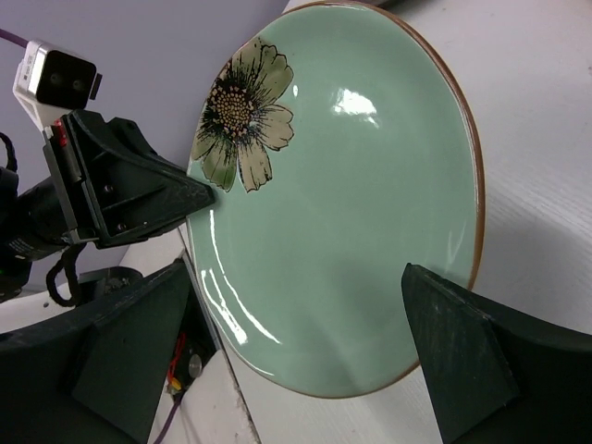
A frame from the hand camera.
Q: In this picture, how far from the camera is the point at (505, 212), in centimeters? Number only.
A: 26.9
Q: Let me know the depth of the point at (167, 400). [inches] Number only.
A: 20.0
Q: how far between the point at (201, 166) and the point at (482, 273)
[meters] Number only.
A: 0.219
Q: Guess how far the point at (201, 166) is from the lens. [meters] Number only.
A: 0.253
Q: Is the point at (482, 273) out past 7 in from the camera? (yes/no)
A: yes
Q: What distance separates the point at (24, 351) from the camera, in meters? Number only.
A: 0.061
